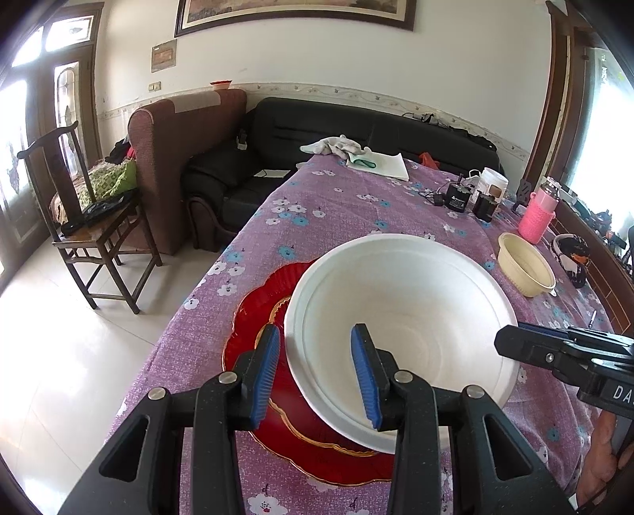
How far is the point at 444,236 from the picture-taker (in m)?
0.398

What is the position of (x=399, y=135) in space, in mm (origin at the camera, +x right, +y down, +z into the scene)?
(538, -844, 1335)

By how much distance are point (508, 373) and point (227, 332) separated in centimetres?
22.3

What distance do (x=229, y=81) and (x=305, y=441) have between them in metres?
1.910

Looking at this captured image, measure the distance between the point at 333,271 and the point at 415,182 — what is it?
54.9cm

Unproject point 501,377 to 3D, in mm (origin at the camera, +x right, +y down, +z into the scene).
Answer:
(114, 68, 106)

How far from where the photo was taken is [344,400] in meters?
0.112

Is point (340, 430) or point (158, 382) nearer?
point (340, 430)

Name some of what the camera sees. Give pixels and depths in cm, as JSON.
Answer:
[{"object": "worktop", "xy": [340, 205], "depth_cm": 41.3}]

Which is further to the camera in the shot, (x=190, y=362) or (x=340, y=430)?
(x=190, y=362)

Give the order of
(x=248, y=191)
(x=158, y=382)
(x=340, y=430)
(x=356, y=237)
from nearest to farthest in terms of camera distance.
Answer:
1. (x=340, y=430)
2. (x=158, y=382)
3. (x=356, y=237)
4. (x=248, y=191)

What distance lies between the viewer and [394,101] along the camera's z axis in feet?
4.546

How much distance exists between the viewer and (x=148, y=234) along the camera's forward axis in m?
1.147

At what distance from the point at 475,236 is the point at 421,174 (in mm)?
317

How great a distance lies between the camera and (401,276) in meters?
0.179

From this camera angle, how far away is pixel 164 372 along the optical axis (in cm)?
16.6

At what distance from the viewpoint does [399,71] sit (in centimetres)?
122.9

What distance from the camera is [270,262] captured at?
0.934ft
